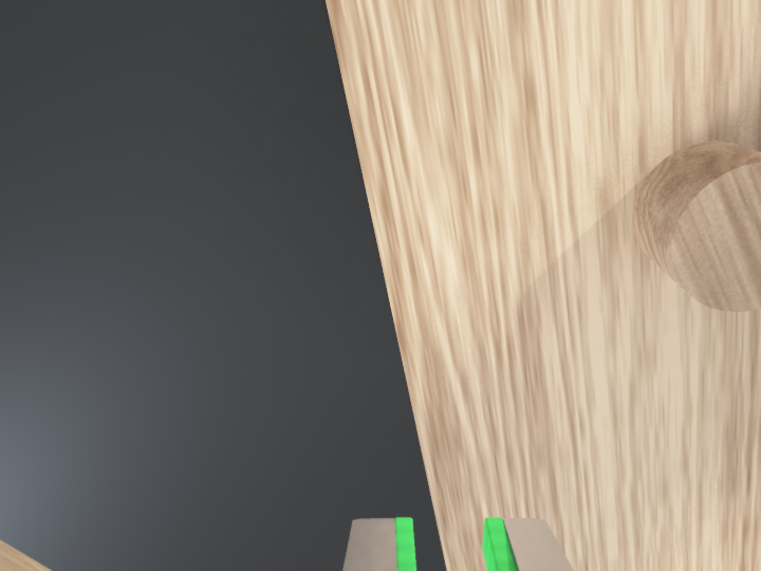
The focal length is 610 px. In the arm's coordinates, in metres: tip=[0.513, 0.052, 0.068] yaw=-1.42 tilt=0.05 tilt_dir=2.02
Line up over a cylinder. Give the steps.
Cylinder: pixel (705, 223)
Spot straight below the gripper: (425, 274)
Gap right in the image ≈ 0.061 m
Gap up in the image ≈ 0.024 m
Image right, in the arm's axes = (cos(yaw), sin(yaw)) = (cos(-1.42), sin(-1.42)) = (0.150, -0.989)
Image up, in the arm's axes = (-sin(yaw), cos(yaw)) = (0.989, 0.150)
Move = gap right · image right + gap up · image up = 0.061 · (0.150, -0.989) + 0.024 · (0.989, 0.150) = (0.033, -0.057) m
New position = tip + move = (0.513, 0.052) + (0.033, -0.057) = (0.546, -0.005) m
Length of the move = √(0.033² + (-0.057)²) = 0.066 m
Lined up before the move (within 0.02 m)? 0.066 ≥ 0.02, so no
